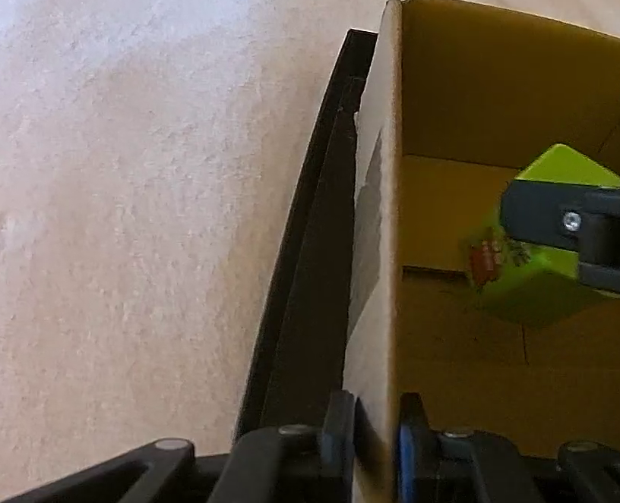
depth excess of the black tray at (293,282) over the cardboard box at (544,396): 41 millimetres
depth excess of point (292,193) over point (569,402): 74 millimetres
depth excess of point (51,174) over point (328,293): 36 millimetres
point (172,327) z distance from camera: 231 millimetres
lens-to-bed at (42,146) distance: 286 millimetres
